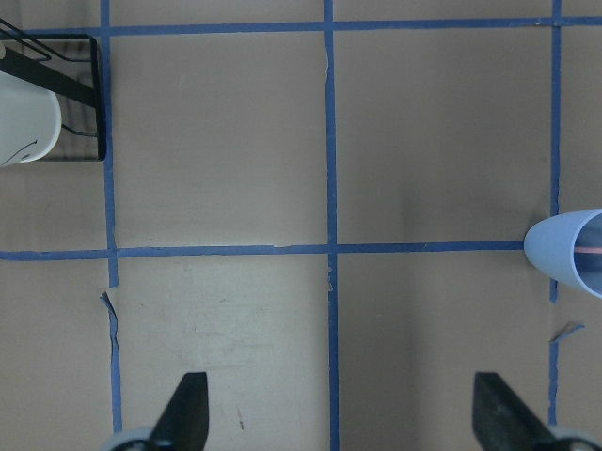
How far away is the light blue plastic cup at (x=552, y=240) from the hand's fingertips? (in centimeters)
About 33.1 centimeters
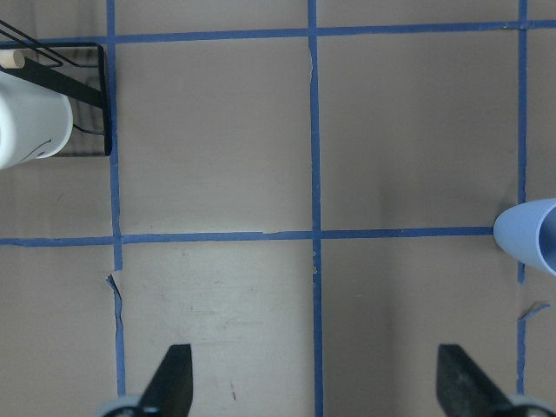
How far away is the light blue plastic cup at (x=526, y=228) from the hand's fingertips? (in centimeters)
About 32.5 centimeters
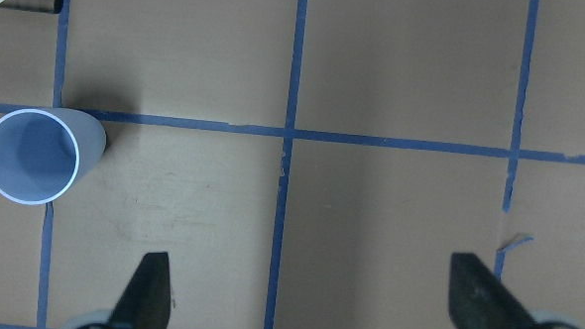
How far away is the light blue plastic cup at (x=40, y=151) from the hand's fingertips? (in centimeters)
About 37.3 centimeters
